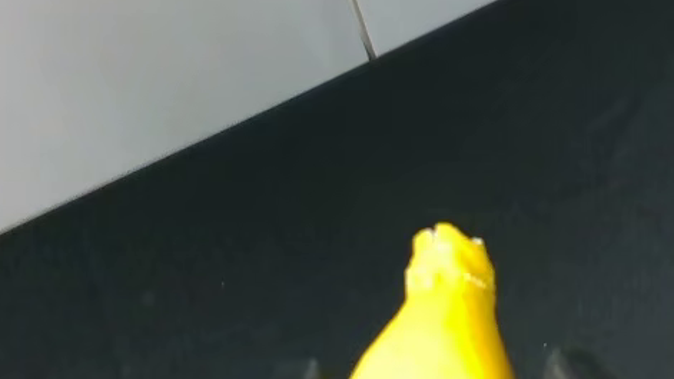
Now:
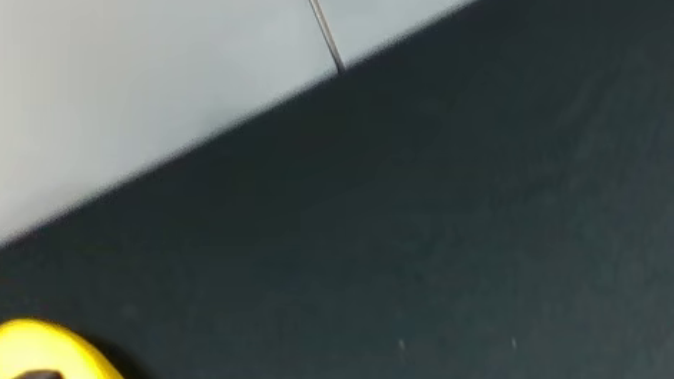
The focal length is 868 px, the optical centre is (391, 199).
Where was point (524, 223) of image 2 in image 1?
[559, 225]
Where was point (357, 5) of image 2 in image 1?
out of view
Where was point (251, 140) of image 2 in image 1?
[277, 131]
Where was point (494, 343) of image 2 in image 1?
[525, 348]
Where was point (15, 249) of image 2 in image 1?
[32, 234]
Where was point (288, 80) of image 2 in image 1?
[317, 70]
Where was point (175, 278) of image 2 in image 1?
[196, 269]
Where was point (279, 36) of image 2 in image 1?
[310, 24]
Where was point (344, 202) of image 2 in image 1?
[372, 197]
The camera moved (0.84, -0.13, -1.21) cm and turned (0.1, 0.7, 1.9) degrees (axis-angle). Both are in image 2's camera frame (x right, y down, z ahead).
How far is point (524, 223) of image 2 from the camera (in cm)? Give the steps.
Same point in image 1: (559, 225)
Lens distortion: small
Without the rotation = (559, 225) rotated by (-0.1, -0.7, -1.9) degrees = (549, 221)
Parallax in x = 549 - 524 = 25 px
Pixels from centre = 549 - 391 = 158 px
Depth = (focal length * move right - pixels from centre * move ahead) / parallax = (868 * 0.84 - 158 * (-1.21)) / 25 = (729.12 - (-191.18)) / 25 = 920.3 / 25 = 36.8 cm
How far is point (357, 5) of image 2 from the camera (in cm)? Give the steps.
Same point in image 1: out of view, so can't triangulate
Estimated depth ≈ 42.5 cm
